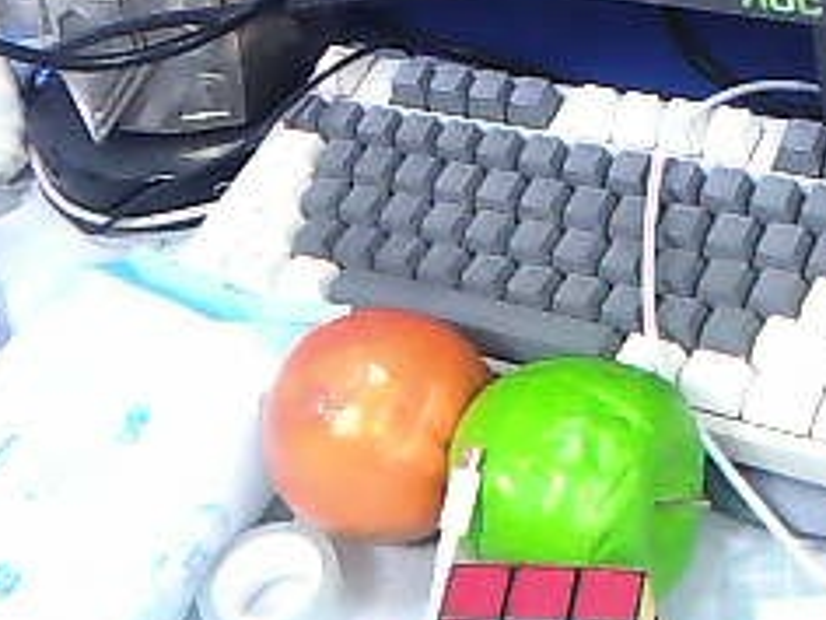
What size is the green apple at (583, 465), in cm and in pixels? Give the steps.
True span ≈ 7.6 cm
Edges: (458, 443), (702, 487)
Span in pixels = √((702 − 458)² + (487 − 443)²) = 248 px
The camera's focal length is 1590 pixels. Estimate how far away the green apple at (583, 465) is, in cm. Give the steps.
Depth = focal length × true span / span in pixels = 1590 × 7.6 / 248 = 48.7 cm
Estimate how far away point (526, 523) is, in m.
0.460
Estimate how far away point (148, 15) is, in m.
0.658
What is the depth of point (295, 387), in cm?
51.2
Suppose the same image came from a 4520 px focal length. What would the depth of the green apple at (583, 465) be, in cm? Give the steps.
Depth = focal length × true span / span in pixels = 4520 × 7.6 / 248 = 138.5 cm
